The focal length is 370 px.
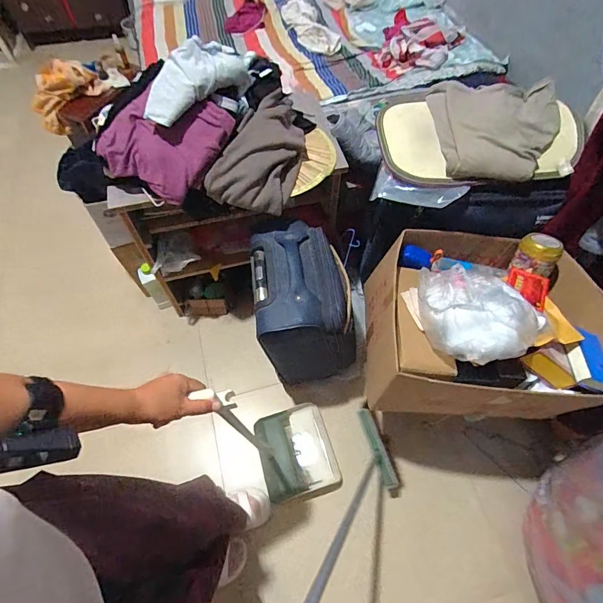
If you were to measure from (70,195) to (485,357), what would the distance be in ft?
7.89

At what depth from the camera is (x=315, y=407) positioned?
1343mm

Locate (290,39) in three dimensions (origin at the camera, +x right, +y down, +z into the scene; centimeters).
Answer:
(-5.4, -131.5, 186.5)

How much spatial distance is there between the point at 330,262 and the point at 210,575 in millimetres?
797

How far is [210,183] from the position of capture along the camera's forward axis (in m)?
0.92

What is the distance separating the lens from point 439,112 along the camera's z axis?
96.3 cm

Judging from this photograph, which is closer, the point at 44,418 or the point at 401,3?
the point at 44,418

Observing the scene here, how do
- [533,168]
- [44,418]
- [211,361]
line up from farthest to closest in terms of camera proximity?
1. [211,361]
2. [533,168]
3. [44,418]

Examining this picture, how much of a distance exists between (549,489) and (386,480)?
18.59 inches

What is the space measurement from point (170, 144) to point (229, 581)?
121.9 centimetres

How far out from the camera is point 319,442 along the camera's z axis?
1297 millimetres

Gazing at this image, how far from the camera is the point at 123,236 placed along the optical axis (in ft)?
4.17

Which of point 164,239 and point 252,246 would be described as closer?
point 252,246

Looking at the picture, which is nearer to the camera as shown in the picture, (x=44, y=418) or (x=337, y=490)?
(x=44, y=418)

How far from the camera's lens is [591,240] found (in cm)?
97.0

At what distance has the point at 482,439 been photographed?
4.502ft

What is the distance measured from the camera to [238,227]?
1.29 metres

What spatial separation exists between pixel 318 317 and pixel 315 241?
0.860 ft

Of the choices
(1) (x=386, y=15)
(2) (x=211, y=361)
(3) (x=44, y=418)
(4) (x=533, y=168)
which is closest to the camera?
(3) (x=44, y=418)

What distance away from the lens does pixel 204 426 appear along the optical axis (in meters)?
1.53

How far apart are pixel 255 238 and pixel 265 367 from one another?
59.2cm

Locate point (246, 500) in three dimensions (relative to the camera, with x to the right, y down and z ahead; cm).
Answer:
(-16.7, 60.8, 113.3)

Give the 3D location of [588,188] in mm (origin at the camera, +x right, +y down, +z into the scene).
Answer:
(683, -270, 884)
